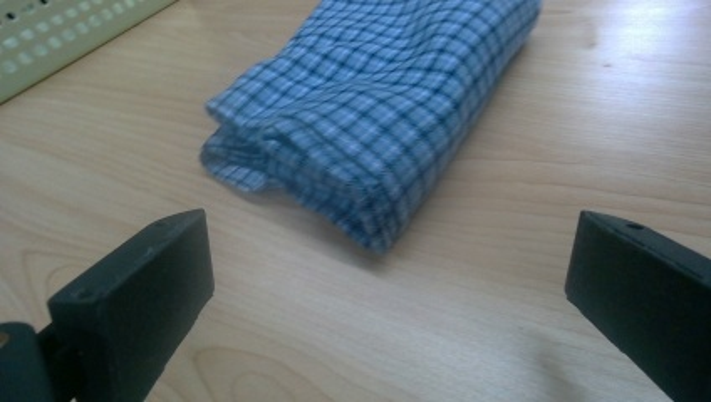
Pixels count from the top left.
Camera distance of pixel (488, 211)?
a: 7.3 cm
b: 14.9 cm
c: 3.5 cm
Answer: b
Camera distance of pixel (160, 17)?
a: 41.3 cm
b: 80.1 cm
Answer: a
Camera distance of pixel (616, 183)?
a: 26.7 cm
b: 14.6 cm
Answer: b
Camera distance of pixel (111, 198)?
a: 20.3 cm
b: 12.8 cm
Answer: a
